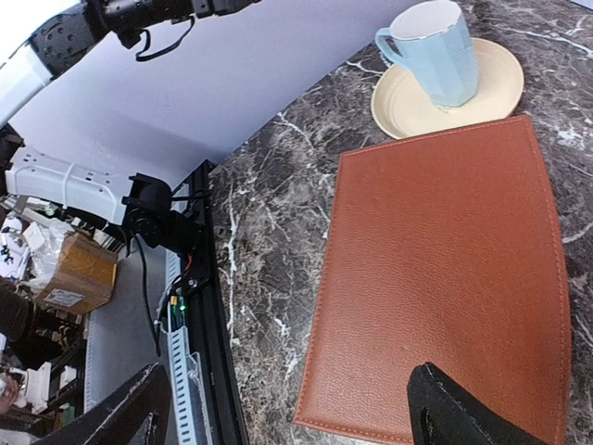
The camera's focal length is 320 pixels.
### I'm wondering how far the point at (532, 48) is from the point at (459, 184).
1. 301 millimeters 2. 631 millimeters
1. 301 millimeters

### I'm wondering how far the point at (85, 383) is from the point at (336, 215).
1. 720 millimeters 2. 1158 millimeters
1. 720 millimeters

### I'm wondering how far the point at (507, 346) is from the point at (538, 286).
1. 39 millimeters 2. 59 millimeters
1. 39 millimeters

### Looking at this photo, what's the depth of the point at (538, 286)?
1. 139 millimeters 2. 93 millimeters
1. 139 millimeters

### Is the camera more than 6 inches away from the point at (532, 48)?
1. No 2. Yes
2. Yes

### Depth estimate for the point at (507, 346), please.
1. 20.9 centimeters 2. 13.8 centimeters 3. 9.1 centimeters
2. 13.8 centimeters

